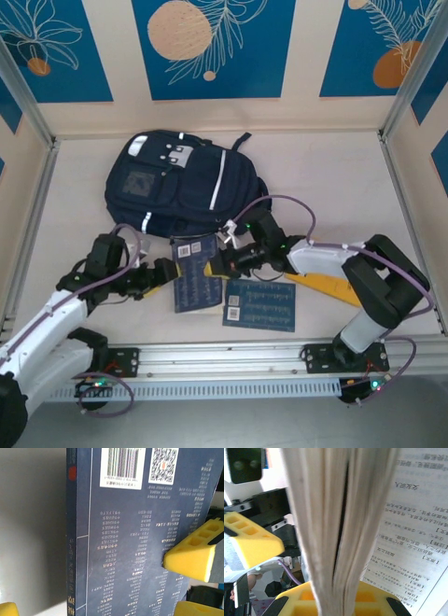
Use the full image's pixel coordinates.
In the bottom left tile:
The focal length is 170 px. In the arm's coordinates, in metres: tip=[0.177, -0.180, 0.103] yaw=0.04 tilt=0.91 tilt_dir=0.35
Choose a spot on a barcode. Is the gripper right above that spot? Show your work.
Barcode: at (122, 462)
Going straight down, the gripper lands at: (69, 598)
Gap right in the picture: about 0.024 m
Gap up in the picture: about 0.081 m
Picture right, in the arm's axes = (cos(yaw), sin(yaw)) = (cos(0.04), sin(0.04)) = (0.999, 0.040)
Picture up, in the arm's axes = (-sin(yaw), cos(yaw)) = (-0.040, 0.999)
Move = gap right * picture right + gap up * picture up = 0.024 * (0.999, 0.040) + 0.081 * (-0.040, 0.999) = (0.021, 0.082) m
Target = tip + move = (0.177, -0.180) + (0.021, 0.082) = (0.198, -0.098) m
Length of the move = sqrt(0.021^2 + 0.082^2) = 0.085 m
Lined up (within 0.02 m)? 0.085 >= 0.02, so no
